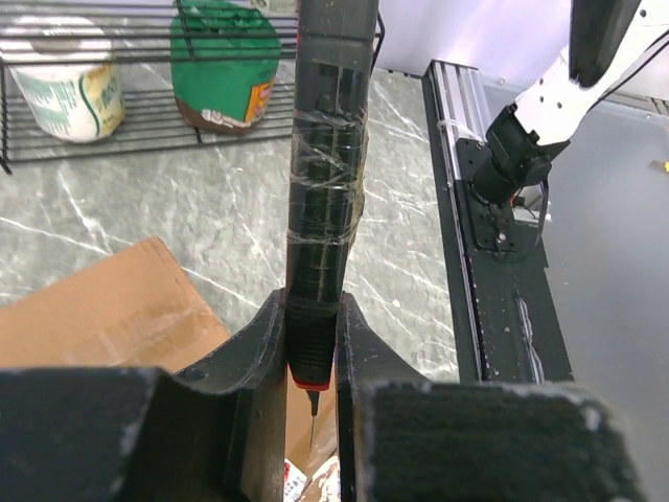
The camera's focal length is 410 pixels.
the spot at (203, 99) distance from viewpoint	19.4 in
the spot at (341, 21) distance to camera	3.3 in
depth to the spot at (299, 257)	4.3 in
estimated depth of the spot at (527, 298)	21.3 in
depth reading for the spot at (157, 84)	22.2 in
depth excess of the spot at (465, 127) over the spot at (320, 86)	23.2 in
